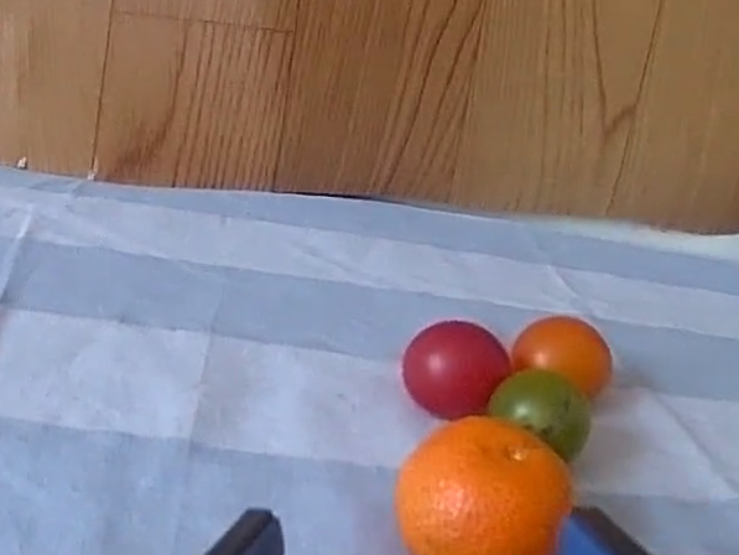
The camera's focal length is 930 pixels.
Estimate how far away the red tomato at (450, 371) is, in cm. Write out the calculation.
Actual size ≈ 2.9 cm
Endpoints: (427, 411), (478, 325)
Size in the image = sqrt((478 - 427)^2 + (411 - 325)^2) = 100 px
Depth = focal length * actual size / size in the image = 930 * 2.9 / 100 = 27.0 cm
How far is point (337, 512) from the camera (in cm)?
21.7
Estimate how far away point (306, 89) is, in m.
0.426
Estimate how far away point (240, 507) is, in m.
0.212
